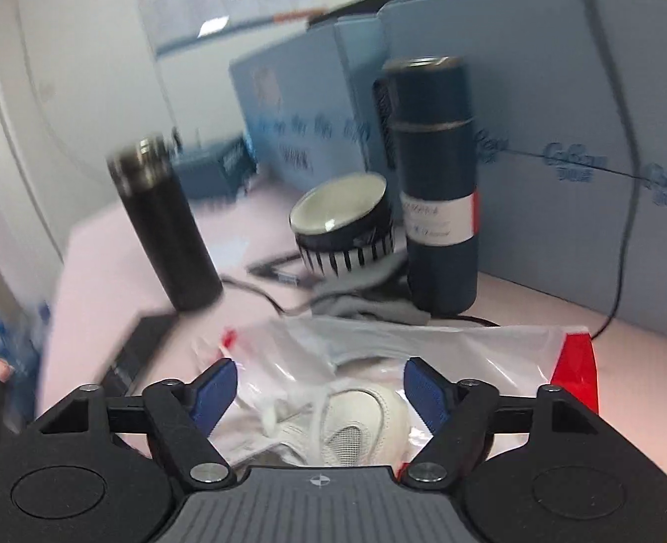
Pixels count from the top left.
Which of point [399, 123] and point [200, 35] is the camera farther from? -> Point [200, 35].
Farther one, point [548, 180] or point [248, 178]? -> Point [248, 178].
whats closer to the camera point [69, 45] or point [432, 150] -> Point [432, 150].
From this vantage point, how far off is point [17, 261]? -> 1263 mm.
So how far is point [548, 180] from point [17, 261]? -> 1923 mm.
How far off is point [69, 45] from point [399, 123]? -> 2103 mm.
